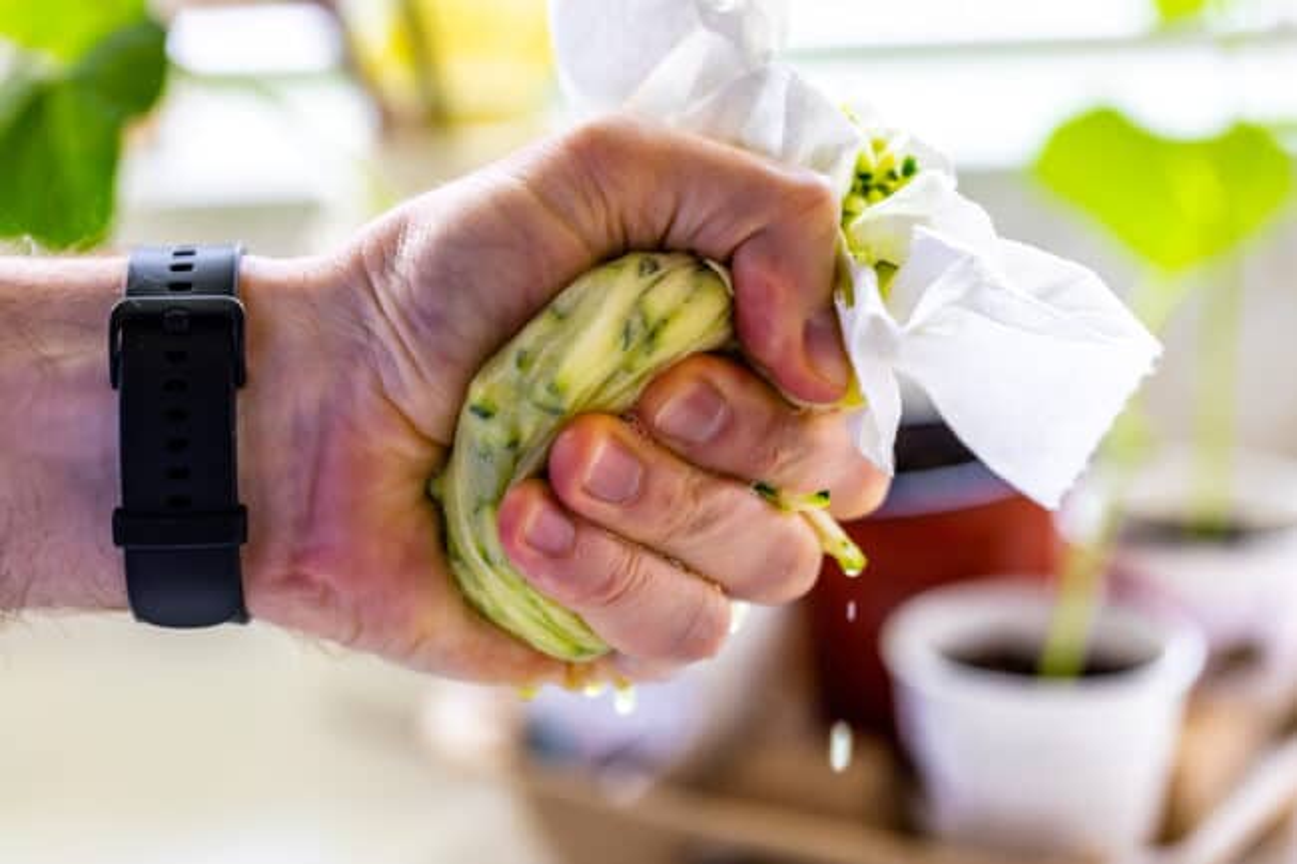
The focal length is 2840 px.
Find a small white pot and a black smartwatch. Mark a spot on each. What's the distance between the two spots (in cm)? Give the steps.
Small white pot: at (1038, 725), depth ≈ 67.5 cm
Black smartwatch: at (180, 433), depth ≈ 49.5 cm
Offset in the image plane ≈ 18.7 cm
Depth offset = 67.5 - 49.5 = 18.0 cm
Straight-line distance = sqrt(offset in the image plane^2 + depth offset^2) = sqrt(18.7^2 + 18.0^2) = 26.0 cm
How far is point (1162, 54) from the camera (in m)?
0.912
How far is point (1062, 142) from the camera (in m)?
0.706
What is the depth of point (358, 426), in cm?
51.9
